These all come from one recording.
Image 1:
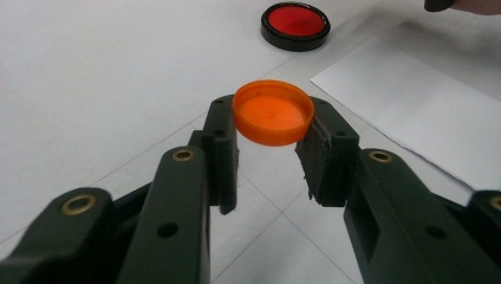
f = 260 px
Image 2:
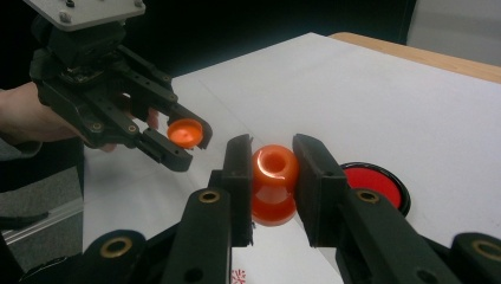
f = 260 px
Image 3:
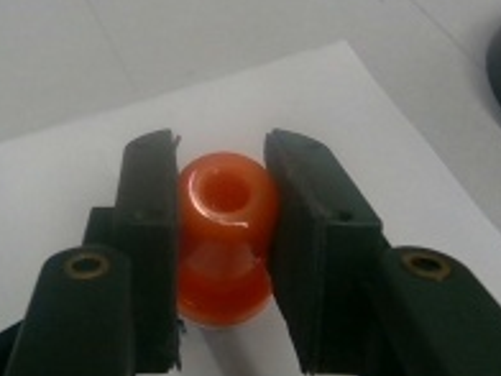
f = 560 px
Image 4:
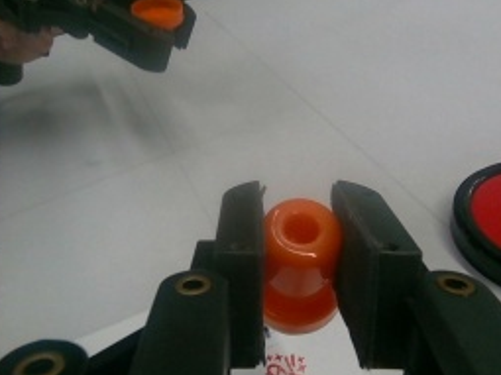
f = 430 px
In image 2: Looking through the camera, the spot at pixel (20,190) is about 132.2 cm away.
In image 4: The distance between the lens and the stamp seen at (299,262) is 8.0 cm.
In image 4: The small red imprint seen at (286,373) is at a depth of 15.3 cm.
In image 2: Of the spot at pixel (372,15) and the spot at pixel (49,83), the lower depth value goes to the spot at pixel (49,83).
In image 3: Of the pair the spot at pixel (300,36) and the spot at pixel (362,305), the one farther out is the spot at pixel (300,36).
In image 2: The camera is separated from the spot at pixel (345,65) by 42.9 cm.
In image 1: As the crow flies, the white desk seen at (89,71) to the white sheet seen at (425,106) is 28.4 cm.
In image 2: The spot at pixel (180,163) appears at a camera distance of 18.7 cm.
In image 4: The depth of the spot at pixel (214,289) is 6.4 cm.
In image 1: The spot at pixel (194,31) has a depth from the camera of 25.6 cm.
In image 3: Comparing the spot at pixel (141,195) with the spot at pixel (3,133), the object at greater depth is the spot at pixel (3,133).
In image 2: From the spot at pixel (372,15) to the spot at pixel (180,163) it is 118.6 cm.
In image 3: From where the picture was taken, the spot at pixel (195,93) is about 14.6 cm away.
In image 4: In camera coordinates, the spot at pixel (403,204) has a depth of 20.4 cm.
